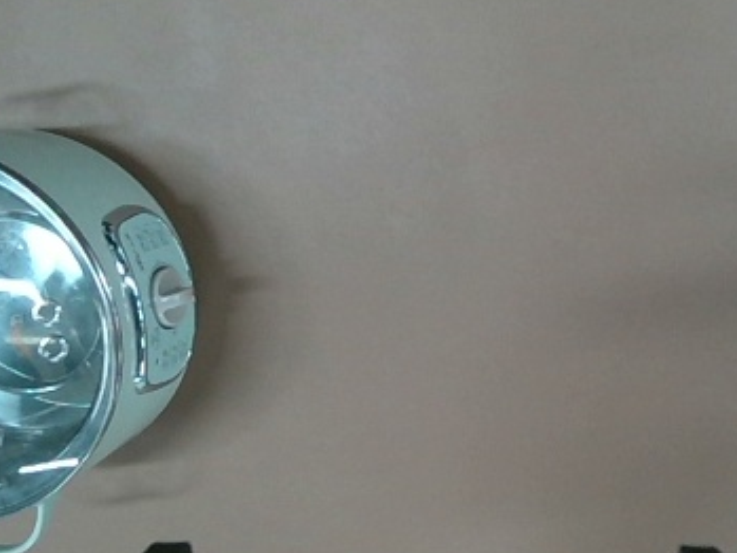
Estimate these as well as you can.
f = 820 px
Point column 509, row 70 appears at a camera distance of 58 cm.
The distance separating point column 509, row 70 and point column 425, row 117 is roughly 7 cm.
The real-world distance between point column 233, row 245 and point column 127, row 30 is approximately 17 cm.
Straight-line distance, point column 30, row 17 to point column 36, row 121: 7 cm.
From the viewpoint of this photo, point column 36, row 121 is 65 cm away.
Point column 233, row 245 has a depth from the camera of 64 cm.
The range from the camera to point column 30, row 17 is 63 cm.
